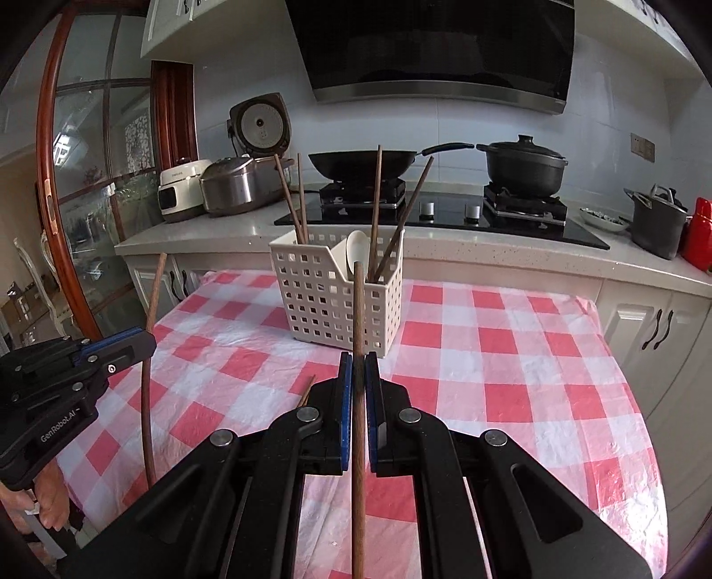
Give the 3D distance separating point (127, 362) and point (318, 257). roughly 0.227 m
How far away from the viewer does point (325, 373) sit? roughly 0.330 m
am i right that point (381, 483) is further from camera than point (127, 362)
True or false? true
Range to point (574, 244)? roughly 0.443 m
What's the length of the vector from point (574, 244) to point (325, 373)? roughly 0.552 m
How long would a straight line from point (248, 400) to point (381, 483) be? roughly 0.179 m
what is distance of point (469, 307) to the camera roughly 0.435 m
